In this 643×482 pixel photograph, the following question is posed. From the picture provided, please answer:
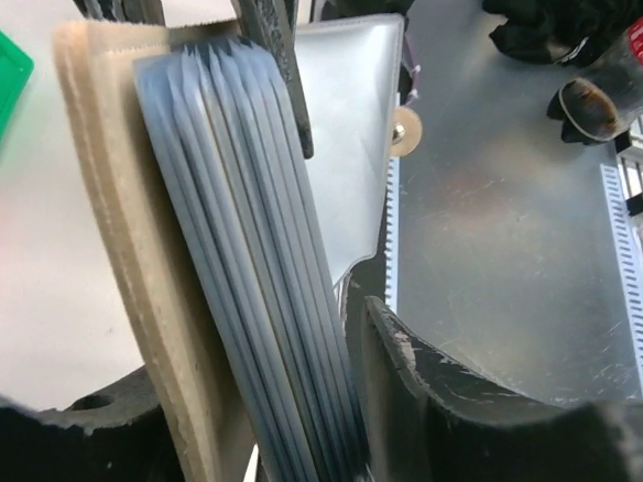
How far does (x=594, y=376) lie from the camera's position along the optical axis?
0.565 metres

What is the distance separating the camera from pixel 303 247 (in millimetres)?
71

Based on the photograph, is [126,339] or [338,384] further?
[126,339]

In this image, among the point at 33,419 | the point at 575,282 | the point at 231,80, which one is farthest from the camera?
the point at 575,282

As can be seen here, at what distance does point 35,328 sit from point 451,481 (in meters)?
0.411

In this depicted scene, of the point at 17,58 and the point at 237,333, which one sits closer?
the point at 237,333

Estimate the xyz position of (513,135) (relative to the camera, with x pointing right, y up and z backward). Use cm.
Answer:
(27.1, 14.9, -68.1)

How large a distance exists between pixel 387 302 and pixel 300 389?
0.440 metres

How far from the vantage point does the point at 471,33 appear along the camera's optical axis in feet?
2.431

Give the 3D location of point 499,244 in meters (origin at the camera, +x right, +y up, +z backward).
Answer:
(0.219, -0.005, -0.594)

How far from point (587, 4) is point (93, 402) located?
885mm

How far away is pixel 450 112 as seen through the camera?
0.656 metres

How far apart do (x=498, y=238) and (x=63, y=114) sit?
1.666ft

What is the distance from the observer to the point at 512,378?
1.724ft

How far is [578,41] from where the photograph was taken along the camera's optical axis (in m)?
0.750

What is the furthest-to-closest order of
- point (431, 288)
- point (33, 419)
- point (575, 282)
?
1. point (575, 282)
2. point (431, 288)
3. point (33, 419)

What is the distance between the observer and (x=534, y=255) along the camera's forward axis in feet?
1.994

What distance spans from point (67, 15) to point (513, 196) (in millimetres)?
574

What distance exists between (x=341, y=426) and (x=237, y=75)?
0.059 metres

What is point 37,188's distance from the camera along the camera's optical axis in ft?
1.402

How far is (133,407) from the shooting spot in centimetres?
6.9

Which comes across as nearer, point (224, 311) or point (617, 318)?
point (224, 311)

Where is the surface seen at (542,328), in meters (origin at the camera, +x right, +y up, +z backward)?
(0.261, -0.104, -0.566)
